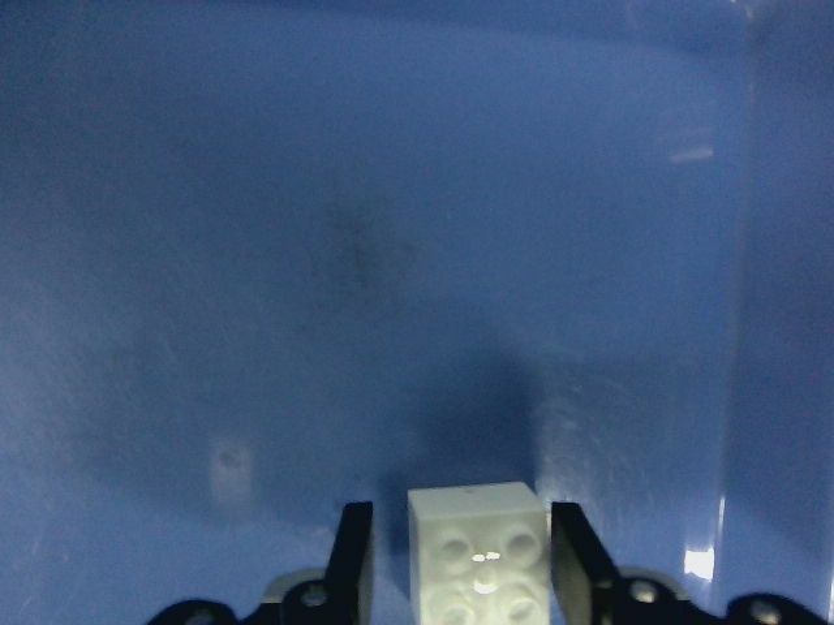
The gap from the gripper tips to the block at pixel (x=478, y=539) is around 0.7 in.
